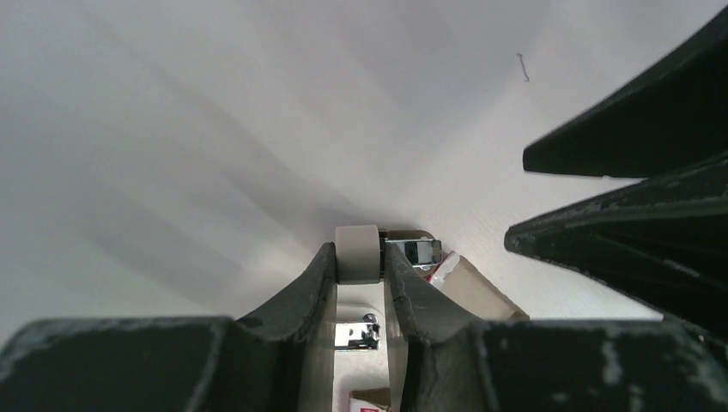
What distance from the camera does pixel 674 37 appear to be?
0.301 metres

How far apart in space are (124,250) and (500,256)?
217 millimetres

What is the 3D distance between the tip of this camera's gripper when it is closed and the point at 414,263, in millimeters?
78

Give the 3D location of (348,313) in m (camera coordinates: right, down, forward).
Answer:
(-0.011, 0.060, 0.213)

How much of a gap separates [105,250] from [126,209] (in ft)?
0.071

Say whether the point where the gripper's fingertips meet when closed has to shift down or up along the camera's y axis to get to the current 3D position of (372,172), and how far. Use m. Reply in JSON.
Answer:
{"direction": "up", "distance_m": 0.039}

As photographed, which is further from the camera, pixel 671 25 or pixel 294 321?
pixel 671 25

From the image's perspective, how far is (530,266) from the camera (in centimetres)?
25.2

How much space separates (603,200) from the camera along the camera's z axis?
119 mm

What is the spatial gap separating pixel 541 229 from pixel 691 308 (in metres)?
0.052

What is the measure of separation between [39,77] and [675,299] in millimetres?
278

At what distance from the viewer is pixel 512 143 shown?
0.251 m

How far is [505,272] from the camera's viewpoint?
9.65 inches

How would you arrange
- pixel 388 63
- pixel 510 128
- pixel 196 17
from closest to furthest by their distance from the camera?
1. pixel 196 17
2. pixel 388 63
3. pixel 510 128

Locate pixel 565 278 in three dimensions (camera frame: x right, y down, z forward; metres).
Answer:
(0.140, 0.049, 0.260)

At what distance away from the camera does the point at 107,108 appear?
0.591 feet

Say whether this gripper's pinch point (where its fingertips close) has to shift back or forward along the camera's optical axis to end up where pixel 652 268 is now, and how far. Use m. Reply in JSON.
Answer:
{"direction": "back", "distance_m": 0.028}

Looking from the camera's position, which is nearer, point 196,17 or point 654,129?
point 654,129

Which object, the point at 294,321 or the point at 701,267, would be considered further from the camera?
the point at 701,267

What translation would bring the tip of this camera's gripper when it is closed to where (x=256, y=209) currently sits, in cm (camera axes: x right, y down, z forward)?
(-5.8, -1.7, 5.0)

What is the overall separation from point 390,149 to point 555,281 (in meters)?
0.149

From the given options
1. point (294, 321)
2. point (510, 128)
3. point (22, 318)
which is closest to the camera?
point (294, 321)

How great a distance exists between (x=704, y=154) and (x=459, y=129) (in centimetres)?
12.4

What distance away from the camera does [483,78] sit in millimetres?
245

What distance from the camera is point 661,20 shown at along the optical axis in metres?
0.298

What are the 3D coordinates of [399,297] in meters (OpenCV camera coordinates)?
(0.008, 0.022, 0.094)

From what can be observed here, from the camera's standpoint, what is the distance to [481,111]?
0.800ft
